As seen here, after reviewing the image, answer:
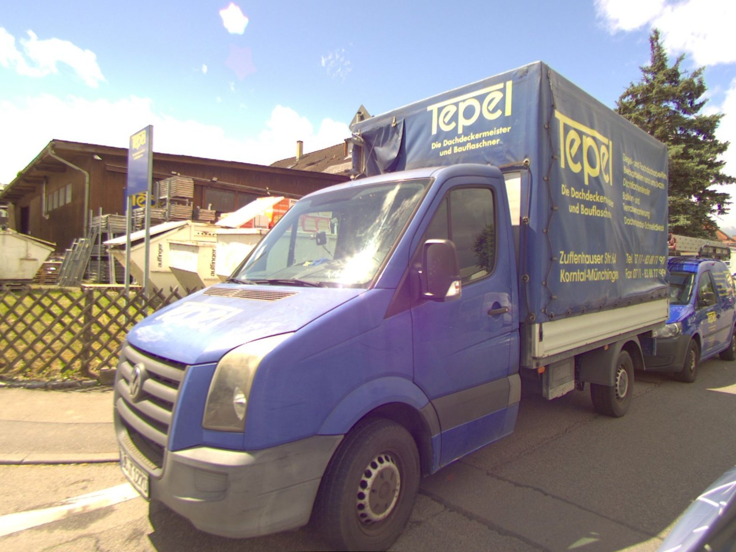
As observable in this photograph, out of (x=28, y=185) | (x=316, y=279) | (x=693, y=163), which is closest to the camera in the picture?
(x=316, y=279)

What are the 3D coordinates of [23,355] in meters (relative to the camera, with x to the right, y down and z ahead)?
(-3.95, 0.88, 5.05)

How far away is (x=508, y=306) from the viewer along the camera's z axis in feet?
10.6

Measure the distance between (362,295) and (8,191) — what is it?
3633 cm

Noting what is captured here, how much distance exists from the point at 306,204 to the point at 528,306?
1.88m

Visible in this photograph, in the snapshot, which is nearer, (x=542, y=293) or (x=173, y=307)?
(x=173, y=307)

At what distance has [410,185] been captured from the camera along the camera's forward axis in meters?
3.11

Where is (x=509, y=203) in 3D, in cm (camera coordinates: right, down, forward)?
(111, -55, 365)

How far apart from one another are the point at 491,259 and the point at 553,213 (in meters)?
0.65

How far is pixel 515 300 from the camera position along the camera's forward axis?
3364mm

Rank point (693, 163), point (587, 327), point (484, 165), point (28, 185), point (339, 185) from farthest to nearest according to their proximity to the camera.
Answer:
point (28, 185) → point (693, 163) → point (587, 327) → point (339, 185) → point (484, 165)

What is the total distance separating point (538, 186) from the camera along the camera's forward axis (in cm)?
348

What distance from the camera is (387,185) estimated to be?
3146mm

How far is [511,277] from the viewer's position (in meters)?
3.36

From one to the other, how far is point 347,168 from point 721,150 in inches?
905

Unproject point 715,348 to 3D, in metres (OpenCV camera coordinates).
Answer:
(5.35, 1.08, 7.35)

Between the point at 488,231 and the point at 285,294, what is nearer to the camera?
the point at 285,294

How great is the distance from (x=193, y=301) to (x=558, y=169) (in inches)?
112

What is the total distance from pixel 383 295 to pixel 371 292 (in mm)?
67

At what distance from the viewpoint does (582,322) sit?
4.00 metres

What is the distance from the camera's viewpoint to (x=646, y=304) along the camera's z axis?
17.1 feet

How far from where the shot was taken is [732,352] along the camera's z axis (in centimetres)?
839
